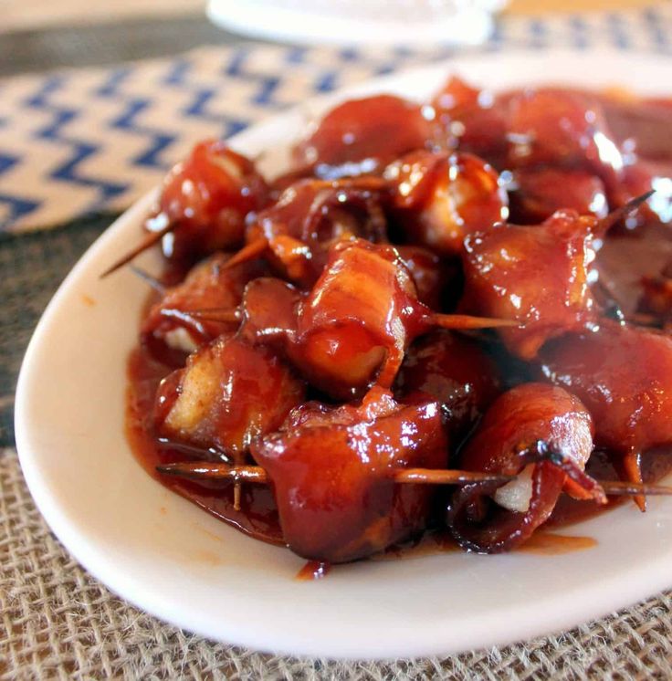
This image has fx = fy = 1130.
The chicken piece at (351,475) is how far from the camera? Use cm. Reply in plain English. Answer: Depth: 21cm.
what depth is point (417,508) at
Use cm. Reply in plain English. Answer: 22cm.
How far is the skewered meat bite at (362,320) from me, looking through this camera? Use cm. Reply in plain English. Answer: It's roughly 22cm from the lens.
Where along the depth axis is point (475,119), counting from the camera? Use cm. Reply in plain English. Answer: Its depth is about 31cm.
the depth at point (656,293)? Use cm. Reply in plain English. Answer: Depth: 27cm.
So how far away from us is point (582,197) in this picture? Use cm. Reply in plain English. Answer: It's roughly 27cm from the lens.
